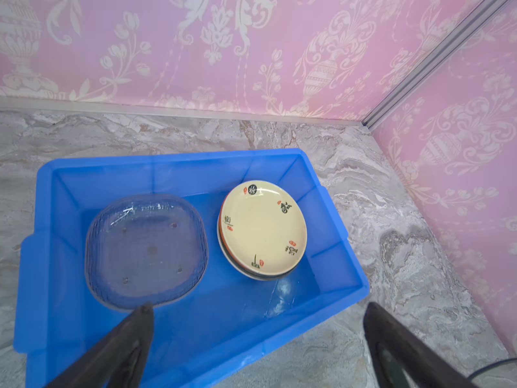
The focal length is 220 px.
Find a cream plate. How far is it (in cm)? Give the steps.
Position in the image: (265, 224)
Opposite edges: (262, 180), (262, 280)
Span in pixels = 280 - 180 = 100 px
Actual span: about 15.7 cm
Depth = focal length * actual span / span in pixels = 220 * 15.7 / 100 = 34.5 cm
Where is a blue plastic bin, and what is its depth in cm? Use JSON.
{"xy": [168, 158], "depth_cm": 28.5}
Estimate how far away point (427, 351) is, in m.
0.066
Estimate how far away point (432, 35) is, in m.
0.547
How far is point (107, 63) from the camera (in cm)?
36.2
